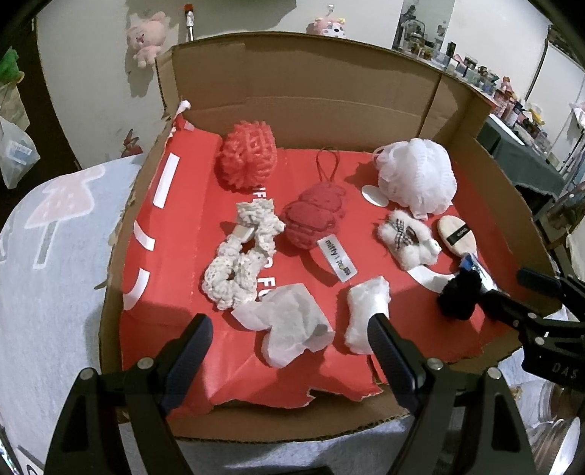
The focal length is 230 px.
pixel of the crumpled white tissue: (289, 325)
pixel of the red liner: (183, 226)
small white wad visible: yes
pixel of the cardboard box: (308, 79)
